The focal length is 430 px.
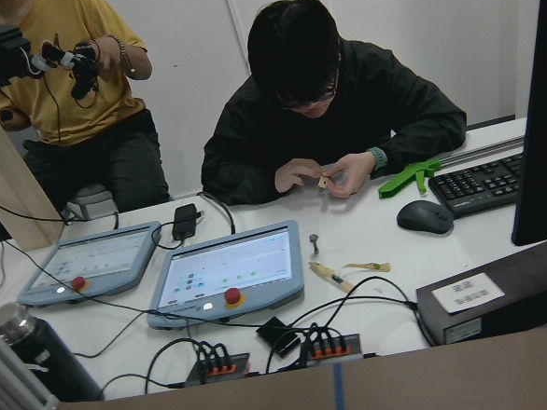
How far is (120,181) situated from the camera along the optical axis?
4.350 ft

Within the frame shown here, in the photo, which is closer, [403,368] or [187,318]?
[403,368]

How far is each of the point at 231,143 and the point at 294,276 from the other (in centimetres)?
49.1

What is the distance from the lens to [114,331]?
32.74 inches

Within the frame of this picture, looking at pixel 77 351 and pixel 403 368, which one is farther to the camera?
pixel 77 351

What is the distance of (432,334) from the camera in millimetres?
600

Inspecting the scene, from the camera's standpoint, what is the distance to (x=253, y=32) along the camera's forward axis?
34.75 inches

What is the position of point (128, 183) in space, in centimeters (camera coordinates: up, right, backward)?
(6.6, -43.7, -131.2)

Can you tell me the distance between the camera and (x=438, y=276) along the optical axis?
2.352 feet

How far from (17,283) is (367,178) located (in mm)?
895

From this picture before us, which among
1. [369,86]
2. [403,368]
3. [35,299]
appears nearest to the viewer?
[403,368]

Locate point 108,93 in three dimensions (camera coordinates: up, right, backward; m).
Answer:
(0.371, -0.547, -1.451)

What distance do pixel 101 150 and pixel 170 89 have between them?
888mm

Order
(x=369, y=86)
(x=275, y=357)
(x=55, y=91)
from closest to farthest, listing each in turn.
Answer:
(x=275, y=357)
(x=369, y=86)
(x=55, y=91)

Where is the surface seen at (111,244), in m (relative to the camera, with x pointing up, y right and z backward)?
(-0.096, -0.391, -1.051)

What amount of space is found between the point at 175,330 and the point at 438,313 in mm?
459

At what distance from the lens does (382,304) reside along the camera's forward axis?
70.2cm

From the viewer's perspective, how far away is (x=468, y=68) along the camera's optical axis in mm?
2206

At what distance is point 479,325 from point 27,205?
1101 millimetres

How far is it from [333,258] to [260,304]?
17.5 centimetres

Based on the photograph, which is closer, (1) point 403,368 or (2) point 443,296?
(1) point 403,368

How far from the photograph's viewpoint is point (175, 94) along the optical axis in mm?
2250

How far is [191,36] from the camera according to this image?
211.1 cm
